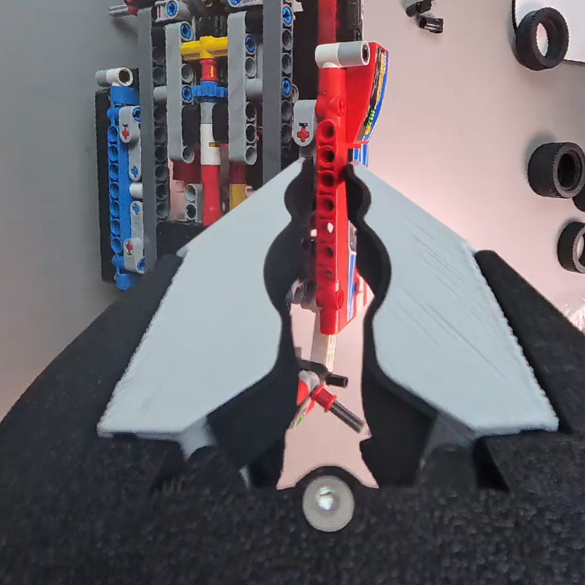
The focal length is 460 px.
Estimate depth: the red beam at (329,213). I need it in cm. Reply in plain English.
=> From the viewpoint of this photo, the red beam at (329,213) is 14.2 centimeters away.
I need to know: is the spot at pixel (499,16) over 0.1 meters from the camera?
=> yes
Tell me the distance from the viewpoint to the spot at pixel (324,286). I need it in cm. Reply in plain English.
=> From the viewpoint of this photo, the spot at pixel (324,286) is 15.2 centimeters away.
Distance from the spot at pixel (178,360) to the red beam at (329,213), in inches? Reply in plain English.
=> From the red beam at (329,213) to the spot at pixel (178,360) it is 3.1 inches.
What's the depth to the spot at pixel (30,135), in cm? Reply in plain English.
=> In camera coordinates, the spot at pixel (30,135) has a depth of 20.4 centimeters.
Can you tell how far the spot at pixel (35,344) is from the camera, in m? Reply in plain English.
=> The spot at pixel (35,344) has a depth from the camera of 0.229 meters.
